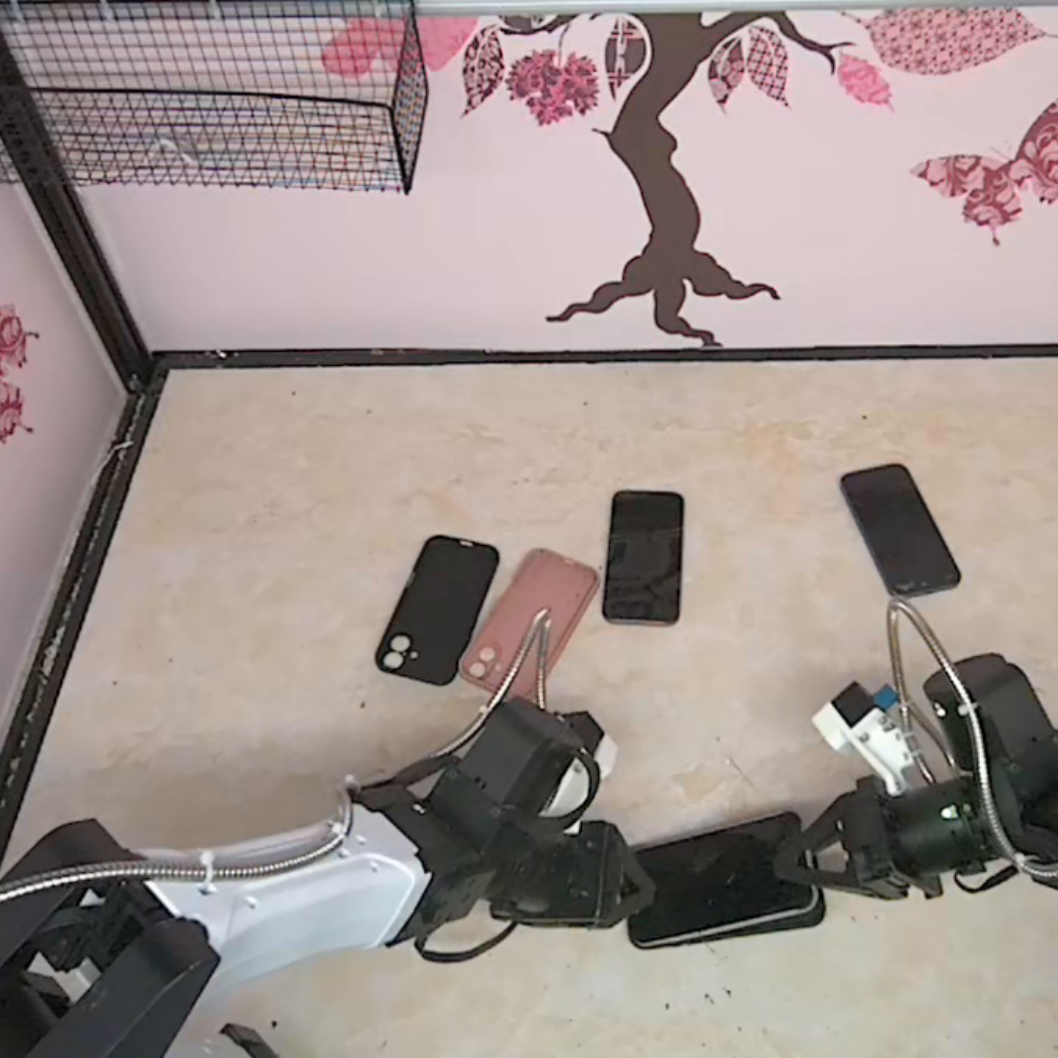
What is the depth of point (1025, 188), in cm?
115.3
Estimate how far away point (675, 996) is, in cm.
82.2
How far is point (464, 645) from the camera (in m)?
1.00
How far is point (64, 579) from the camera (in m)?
1.11
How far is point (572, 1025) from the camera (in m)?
0.81
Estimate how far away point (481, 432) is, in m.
1.17
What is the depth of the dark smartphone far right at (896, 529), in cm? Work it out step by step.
Endpoints: (864, 465), (929, 593)
True size ≈ 14.5 cm
Apparent size = √((929 - 864)² + (593 - 465)²) = 144 px
Focal length ≈ 1130 px
Depth = focal length × true size / apparent size = 1130 × 14.5 / 144 = 113.8 cm
